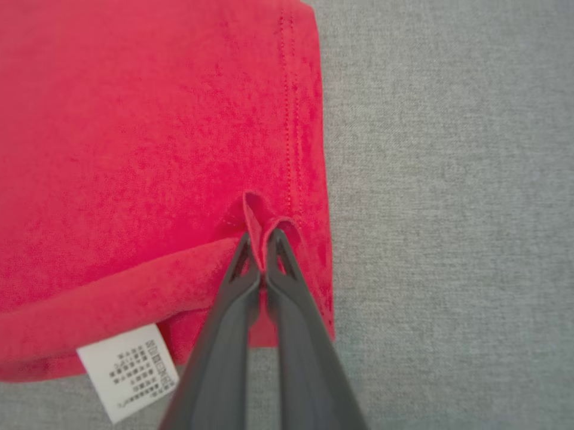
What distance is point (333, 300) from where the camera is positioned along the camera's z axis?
126 mm

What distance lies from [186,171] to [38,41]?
0.120 meters

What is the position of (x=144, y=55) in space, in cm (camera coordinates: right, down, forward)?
(-7.4, -8.4, 14.5)

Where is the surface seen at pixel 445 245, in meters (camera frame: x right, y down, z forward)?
(0.069, 0.014, 0.138)

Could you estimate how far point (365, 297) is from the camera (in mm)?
131

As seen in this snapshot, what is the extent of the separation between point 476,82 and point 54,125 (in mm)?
216

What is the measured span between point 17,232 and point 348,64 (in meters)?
0.184

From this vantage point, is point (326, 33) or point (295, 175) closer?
point (295, 175)

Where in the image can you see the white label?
(130, 371)

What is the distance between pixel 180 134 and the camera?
0.137m

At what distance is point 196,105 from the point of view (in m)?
0.140

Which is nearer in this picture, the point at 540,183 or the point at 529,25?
the point at 540,183

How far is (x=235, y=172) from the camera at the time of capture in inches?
5.29

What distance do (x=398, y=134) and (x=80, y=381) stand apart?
18.2 centimetres

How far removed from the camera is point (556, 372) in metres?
0.132

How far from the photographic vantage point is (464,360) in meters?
0.130

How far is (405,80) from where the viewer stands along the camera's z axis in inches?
6.10
